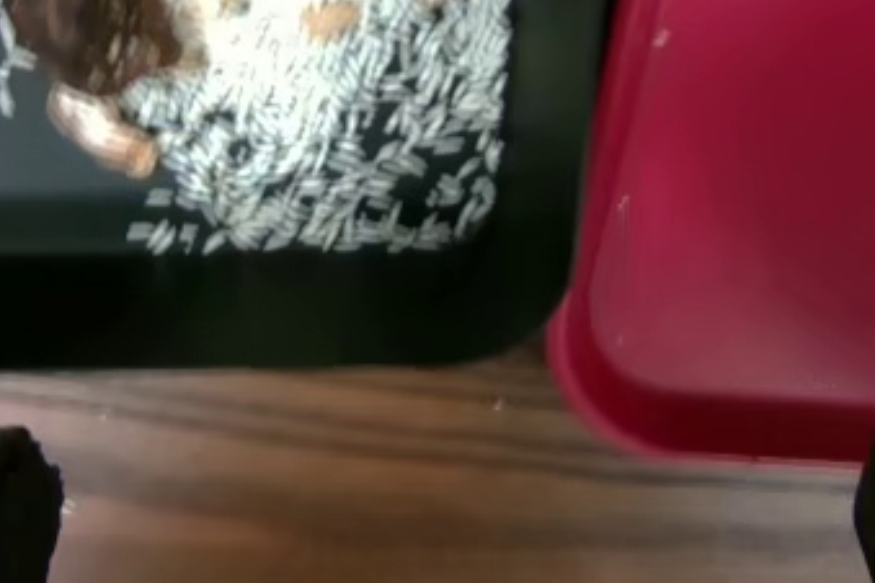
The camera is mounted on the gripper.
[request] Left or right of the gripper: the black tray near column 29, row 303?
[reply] For the black tray near column 29, row 303, it's left.
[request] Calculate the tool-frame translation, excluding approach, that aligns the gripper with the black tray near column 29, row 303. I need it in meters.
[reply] Go 0.098 m to the left and 0.038 m down.
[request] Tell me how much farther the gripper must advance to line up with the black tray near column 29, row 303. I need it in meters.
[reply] Roughly 0.088 m ahead of the tips.
